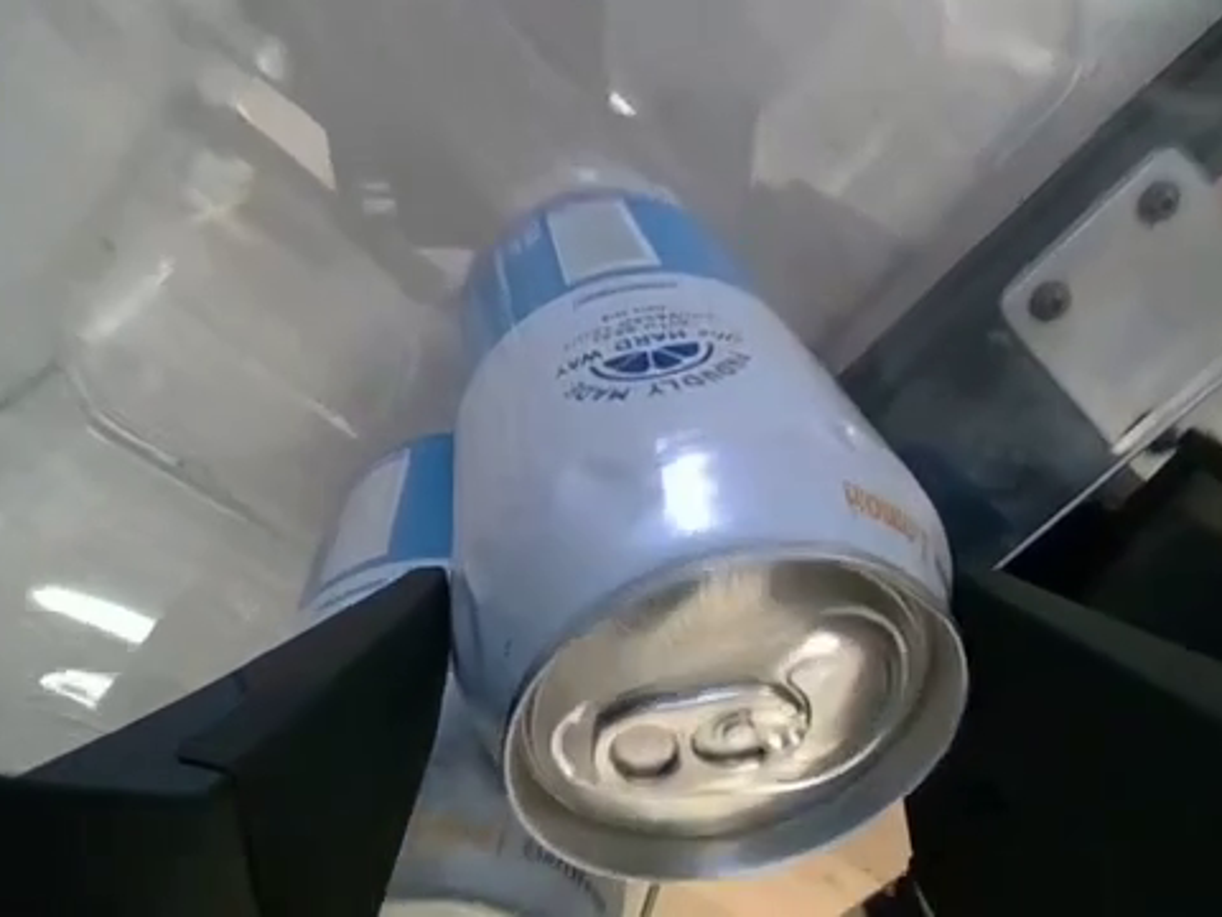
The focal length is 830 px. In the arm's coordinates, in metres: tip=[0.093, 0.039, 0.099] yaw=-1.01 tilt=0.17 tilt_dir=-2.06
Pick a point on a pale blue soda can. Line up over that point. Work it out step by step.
Pale blue soda can: at (678, 485)
Spot straight below the gripper: (706, 601)
Offset right in the image ≈ -0.007 m
Offset up in the image ≈ 0.025 m
Image right, in the arm's axes = (cos(yaw), sin(yaw)) = (cos(-1.01), sin(-1.01)) = (0.532, -0.847)
Image up, in the arm's axes = (-sin(yaw), cos(yaw)) = (0.847, 0.532)
Move = offset right × image right + offset up × image up = -0.007 × (0.532, -0.847) + 0.025 × (0.847, 0.532) = (0.017, 0.019) m
Goal = tip + move = (0.093, 0.039) + (0.017, 0.019) = (0.110, 0.058) m
Distance to move = √(0.017² + 0.019²) = 0.025 m
Lined up already (within 0.02 m)? 0.025 ≥ 0.02, so no
